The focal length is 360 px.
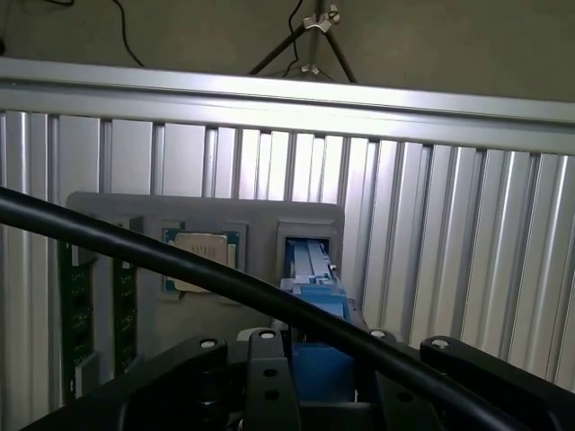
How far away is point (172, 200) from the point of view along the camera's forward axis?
0.259 m

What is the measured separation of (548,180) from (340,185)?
0.519ft

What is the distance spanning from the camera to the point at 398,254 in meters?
0.270

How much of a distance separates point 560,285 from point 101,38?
1.277 metres

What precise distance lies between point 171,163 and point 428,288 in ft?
0.716

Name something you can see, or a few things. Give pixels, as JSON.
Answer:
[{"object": "black cable", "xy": [180, 269]}]

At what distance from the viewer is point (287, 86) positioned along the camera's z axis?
25.8 cm

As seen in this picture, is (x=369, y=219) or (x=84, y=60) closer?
(x=369, y=219)

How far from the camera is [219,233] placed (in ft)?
0.825

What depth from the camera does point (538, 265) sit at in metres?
0.272

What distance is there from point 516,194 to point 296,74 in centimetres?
82.2

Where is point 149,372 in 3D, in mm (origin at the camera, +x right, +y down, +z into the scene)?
(-34, 38, 87)

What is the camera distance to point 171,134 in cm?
26.2

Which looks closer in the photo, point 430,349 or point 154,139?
point 430,349

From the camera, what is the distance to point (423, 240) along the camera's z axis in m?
0.269

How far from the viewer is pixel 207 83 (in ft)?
0.846

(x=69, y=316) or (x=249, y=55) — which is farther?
(x=249, y=55)

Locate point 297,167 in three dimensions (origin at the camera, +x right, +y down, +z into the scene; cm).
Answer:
(0.8, -3.9, 26.4)
